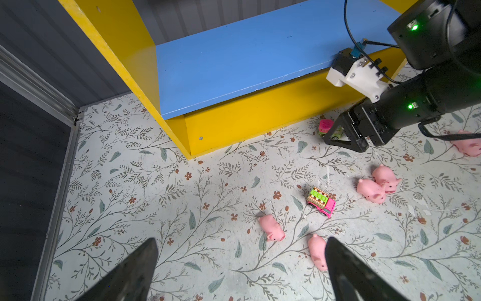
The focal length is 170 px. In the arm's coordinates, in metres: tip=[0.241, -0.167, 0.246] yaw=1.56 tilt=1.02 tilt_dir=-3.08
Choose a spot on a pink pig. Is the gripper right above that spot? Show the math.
Pink pig: at (271, 227)
Going straight down, the gripper lands at: (255, 256)
Offset right in the picture ≈ 0.030 m
Offset up in the picture ≈ 0.039 m
Picture right, in the arm's axes = (cos(yaw), sin(yaw)) = (cos(1.56), sin(1.56)) = (0.011, 1.000)
Picture up, in the arm's axes = (-sin(yaw), cos(yaw)) = (-1.000, 0.011)
Move = offset right · picture right + offset up · picture up = 0.030 · (0.011, 1.000) + 0.039 · (-1.000, 0.011) = (-0.039, 0.030) m
Target = tip + move = (0.241, -0.167) + (-0.039, 0.030) = (0.202, -0.137) m
Distance to move = √((-0.039)² + 0.030²) = 0.049 m
Lined up (within 0.02 m)? 0.049 ≥ 0.02, so no
